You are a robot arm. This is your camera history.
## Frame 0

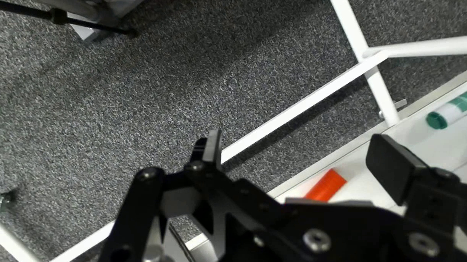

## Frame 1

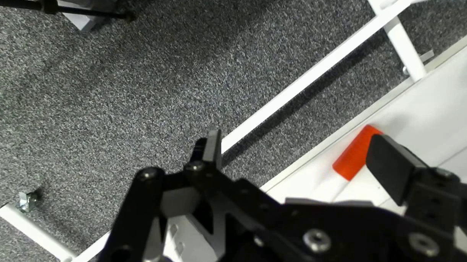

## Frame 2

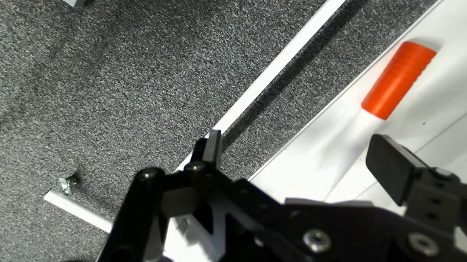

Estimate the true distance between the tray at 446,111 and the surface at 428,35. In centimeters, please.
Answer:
roughly 5.2 cm
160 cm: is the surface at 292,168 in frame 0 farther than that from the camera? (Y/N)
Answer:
N
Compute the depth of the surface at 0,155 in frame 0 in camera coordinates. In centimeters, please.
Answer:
About 87.5 cm from the camera.
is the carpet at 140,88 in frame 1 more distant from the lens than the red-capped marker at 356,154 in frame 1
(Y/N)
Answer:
Y
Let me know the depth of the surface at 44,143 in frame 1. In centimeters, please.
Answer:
About 87.8 cm from the camera.
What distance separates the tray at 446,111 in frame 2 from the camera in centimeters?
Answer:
The depth is 17.1 cm.
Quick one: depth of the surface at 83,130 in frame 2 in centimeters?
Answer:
I'd say 90.6 cm.
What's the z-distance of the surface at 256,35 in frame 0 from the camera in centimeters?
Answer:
Approximately 84.6 cm.
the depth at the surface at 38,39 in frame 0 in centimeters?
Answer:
Somewhere near 80.0 cm.
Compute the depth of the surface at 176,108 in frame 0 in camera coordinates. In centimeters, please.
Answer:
88.3 cm or so.
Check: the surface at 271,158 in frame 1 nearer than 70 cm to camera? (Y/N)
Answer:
N
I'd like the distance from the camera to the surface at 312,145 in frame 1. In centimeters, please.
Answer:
It's roughly 93.5 cm from the lens.
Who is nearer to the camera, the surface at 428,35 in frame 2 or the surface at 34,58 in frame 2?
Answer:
The surface at 428,35 in frame 2 is closest.
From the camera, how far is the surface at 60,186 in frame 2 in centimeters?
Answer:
The camera is 94.8 cm from the surface at 60,186 in frame 2.
